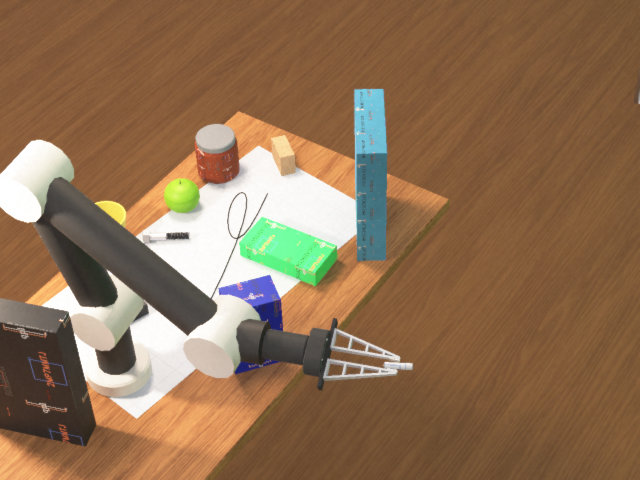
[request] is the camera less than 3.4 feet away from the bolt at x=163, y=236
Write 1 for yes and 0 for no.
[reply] 0
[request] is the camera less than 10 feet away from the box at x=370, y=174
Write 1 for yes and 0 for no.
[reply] 1
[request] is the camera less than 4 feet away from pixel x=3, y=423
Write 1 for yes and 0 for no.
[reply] 0
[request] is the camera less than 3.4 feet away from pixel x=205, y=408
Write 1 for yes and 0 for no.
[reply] 0
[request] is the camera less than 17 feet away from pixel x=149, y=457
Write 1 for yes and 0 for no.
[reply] 1
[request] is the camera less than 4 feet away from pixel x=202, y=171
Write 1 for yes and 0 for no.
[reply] 0
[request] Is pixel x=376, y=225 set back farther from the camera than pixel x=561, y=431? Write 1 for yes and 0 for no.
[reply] 0
